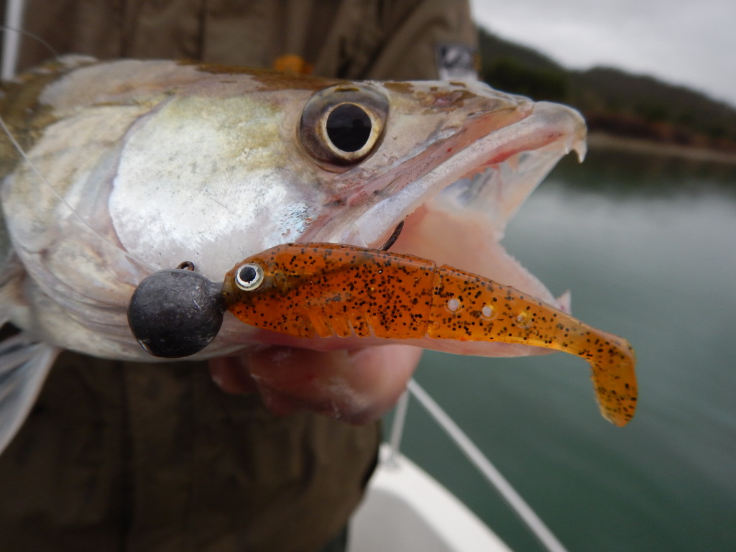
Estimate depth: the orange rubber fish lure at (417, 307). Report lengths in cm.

Somewhere near 11.2 centimetres.

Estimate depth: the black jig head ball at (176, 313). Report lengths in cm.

Somewhere near 12.0 centimetres.

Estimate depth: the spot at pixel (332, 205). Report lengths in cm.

Somewhere near 14.8 centimetres.

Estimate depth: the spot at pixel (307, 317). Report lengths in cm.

Somewhere near 12.0 centimetres.

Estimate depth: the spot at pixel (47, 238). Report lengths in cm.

Somewhere near 16.4 centimetres.

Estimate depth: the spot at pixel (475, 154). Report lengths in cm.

Somewhere near 14.7 centimetres.

